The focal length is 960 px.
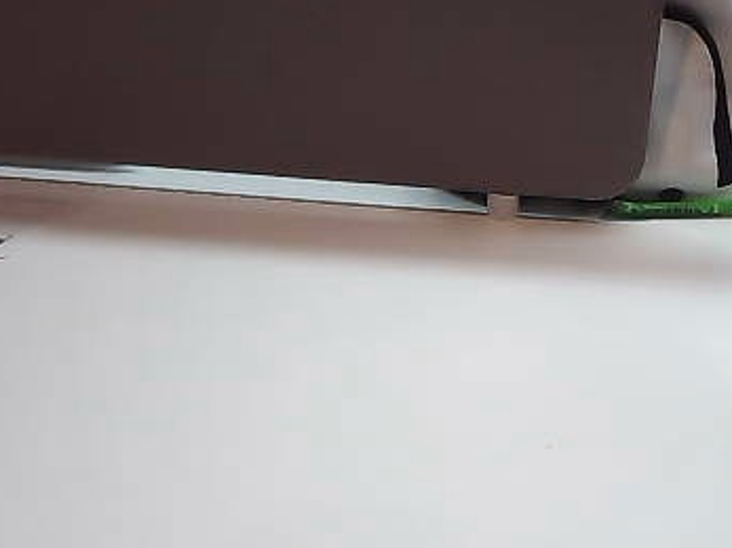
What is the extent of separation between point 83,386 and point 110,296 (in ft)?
0.361

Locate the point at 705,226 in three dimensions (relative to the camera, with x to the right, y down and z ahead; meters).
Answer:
(0.254, -0.036, 0.698)

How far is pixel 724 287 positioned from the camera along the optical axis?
0.594 metres

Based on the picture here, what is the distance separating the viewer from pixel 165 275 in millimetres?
625

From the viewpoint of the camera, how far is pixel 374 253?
0.656 metres

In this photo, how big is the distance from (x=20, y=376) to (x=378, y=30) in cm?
33.0

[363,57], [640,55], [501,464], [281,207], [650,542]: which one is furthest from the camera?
[281,207]

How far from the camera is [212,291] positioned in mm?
599

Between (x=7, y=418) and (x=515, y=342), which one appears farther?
(x=515, y=342)

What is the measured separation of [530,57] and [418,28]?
0.079 metres

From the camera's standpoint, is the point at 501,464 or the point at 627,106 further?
the point at 627,106

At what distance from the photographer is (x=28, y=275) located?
62.7 cm

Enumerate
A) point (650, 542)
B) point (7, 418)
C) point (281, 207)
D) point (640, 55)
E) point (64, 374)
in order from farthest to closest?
point (281, 207)
point (640, 55)
point (64, 374)
point (7, 418)
point (650, 542)

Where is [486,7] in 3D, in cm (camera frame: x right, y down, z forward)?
(8.1, -17.9, 65.1)

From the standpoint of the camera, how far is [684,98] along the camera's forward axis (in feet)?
2.320

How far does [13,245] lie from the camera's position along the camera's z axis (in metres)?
0.674

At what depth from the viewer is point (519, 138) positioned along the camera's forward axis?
2.242 ft

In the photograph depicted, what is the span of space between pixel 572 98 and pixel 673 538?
37.4 cm

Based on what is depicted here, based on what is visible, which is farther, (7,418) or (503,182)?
(503,182)

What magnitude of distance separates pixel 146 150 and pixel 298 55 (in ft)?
0.475

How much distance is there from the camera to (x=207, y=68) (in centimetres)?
71.6

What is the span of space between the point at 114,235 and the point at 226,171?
10.3 cm

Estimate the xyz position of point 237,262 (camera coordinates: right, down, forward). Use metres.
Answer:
(-0.083, -0.007, 0.642)
